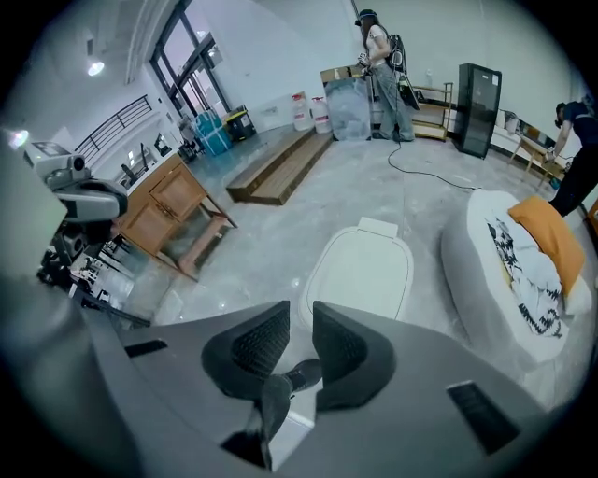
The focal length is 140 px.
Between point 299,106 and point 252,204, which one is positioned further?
point 299,106

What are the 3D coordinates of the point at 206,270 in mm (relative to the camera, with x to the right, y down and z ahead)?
(-761, 279, 1018)

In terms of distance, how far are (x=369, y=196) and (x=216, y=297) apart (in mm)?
1295

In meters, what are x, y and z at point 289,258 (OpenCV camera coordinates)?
(-0.063, 0.135, 0.859)

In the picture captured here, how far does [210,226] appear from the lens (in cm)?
111.8

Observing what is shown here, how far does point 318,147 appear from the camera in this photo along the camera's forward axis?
59.61 inches

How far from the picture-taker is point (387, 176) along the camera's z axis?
102.6 centimetres

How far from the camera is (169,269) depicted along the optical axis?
1140 mm

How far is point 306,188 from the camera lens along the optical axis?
4.081ft

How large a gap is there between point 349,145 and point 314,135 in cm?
60.3

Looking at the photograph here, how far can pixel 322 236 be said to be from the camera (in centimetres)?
87.6

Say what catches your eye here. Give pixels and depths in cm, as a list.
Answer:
- bin (363, 271): 28.7 cm

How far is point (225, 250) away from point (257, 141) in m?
1.936

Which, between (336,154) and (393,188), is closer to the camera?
(393,188)

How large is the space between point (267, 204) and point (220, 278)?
2.431 feet

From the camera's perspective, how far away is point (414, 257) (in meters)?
0.616

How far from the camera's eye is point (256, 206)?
1305mm

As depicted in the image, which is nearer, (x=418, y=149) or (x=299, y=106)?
(x=418, y=149)
